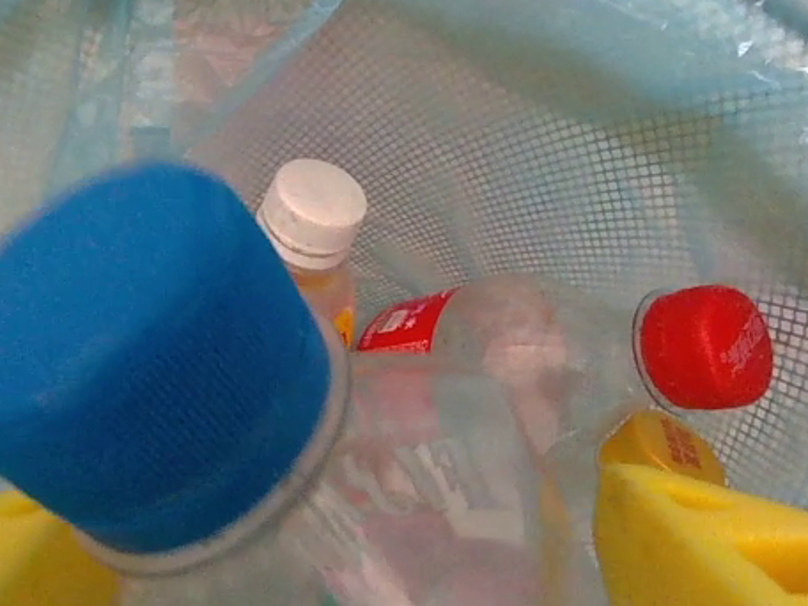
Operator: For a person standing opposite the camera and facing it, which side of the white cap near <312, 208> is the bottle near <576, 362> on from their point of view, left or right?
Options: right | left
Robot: left
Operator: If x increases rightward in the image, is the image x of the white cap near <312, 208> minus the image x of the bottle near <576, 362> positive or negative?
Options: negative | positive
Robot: negative
